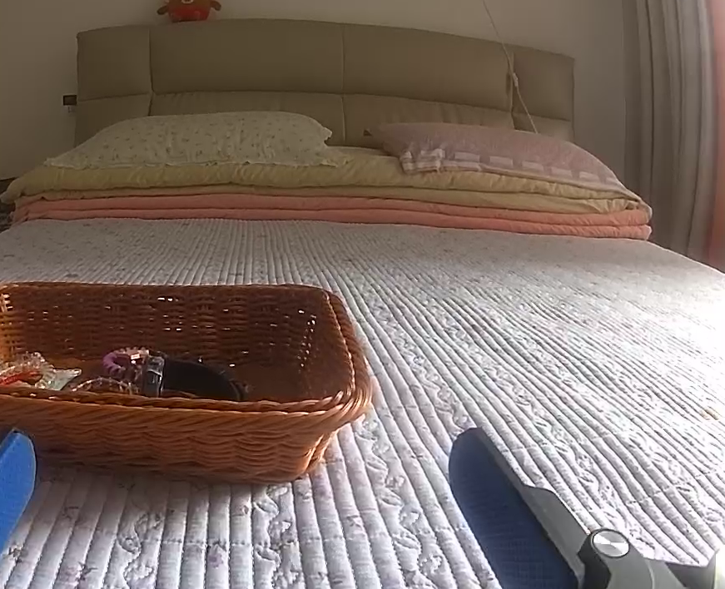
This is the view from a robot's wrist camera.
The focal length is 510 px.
What's the camera's distance to the spot at pixel (x=418, y=257)?
Options: 40.8 cm | 86.5 cm
Answer: 86.5 cm
Camera-to-spot at pixel (x=577, y=471) range?
Options: 13.7 cm | 29.0 cm | 9.4 cm | 19.9 cm
Answer: 29.0 cm
please estimate depth for the spot at pixel (x=517, y=553)
Options: 1.8 cm | 8.2 cm | 3.8 cm | 0.8 cm
Answer: 8.2 cm
How far is the spot at pixel (x=459, y=148) from where the picture was taken?
Options: 262.9 cm | 60.2 cm | 28.8 cm | 125.8 cm
Answer: 125.8 cm
